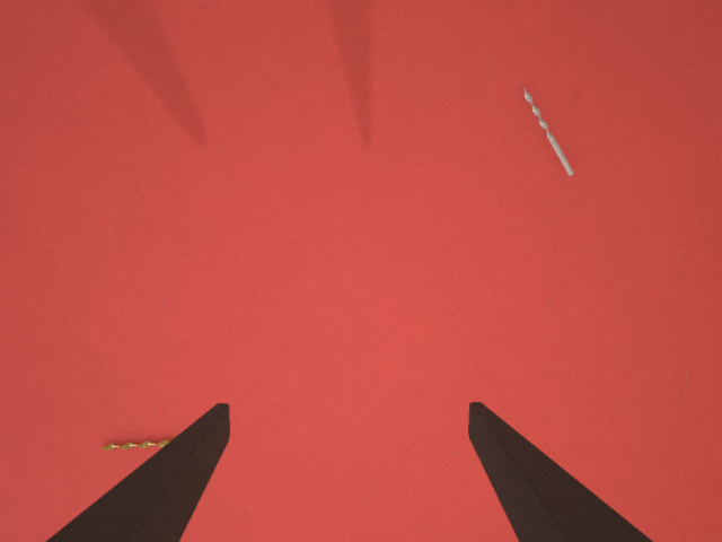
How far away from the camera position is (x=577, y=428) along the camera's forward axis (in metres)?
0.274

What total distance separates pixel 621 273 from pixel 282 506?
0.256m

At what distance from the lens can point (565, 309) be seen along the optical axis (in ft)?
0.858

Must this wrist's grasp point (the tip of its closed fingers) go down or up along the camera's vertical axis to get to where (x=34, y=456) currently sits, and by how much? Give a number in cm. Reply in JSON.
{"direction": "down", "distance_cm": 6.9}

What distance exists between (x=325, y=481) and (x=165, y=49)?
10.56 inches

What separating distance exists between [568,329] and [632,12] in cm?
18.3

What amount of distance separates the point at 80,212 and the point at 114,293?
4.8cm

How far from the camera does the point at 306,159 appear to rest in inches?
9.47

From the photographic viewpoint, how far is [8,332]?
9.71 inches

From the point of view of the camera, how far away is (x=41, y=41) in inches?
8.85

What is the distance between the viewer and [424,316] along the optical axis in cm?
25.8

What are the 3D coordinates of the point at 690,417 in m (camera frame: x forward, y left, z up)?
(0.277, -0.214, -0.095)

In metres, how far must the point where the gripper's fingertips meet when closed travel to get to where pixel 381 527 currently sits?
0.196

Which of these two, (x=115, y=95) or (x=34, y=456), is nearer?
(x=115, y=95)

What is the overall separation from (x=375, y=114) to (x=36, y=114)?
0.183 meters

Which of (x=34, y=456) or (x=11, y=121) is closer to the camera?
(x=11, y=121)

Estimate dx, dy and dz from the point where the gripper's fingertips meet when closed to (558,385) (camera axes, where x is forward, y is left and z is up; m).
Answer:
(0.143, -0.128, -0.029)

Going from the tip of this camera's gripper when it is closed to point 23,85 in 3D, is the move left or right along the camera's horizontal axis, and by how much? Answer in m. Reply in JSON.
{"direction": "left", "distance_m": 0.177}

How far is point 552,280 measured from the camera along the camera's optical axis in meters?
0.258

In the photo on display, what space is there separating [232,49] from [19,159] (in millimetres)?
131

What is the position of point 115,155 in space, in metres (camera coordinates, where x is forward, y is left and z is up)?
(0.235, 0.135, 0.064)

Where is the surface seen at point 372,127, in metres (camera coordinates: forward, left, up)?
(0.240, -0.007, 0.081)

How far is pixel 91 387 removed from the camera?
0.833ft

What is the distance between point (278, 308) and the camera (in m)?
0.253
